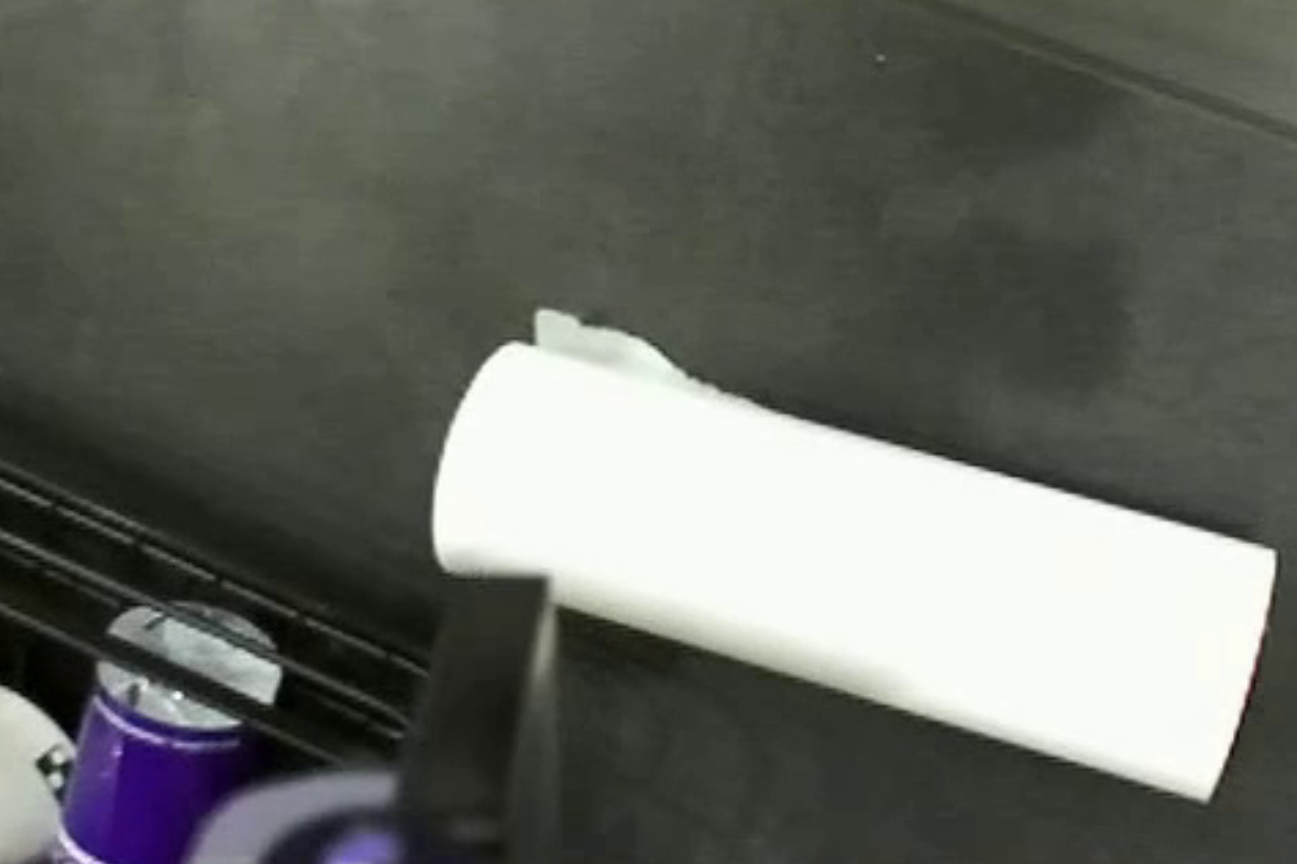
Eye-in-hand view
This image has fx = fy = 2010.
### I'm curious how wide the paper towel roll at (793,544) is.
Somewhere near 6.4 cm.

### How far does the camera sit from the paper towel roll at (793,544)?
The depth is 51.0 cm.

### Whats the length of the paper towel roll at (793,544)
Roughly 20.7 cm at its longest.

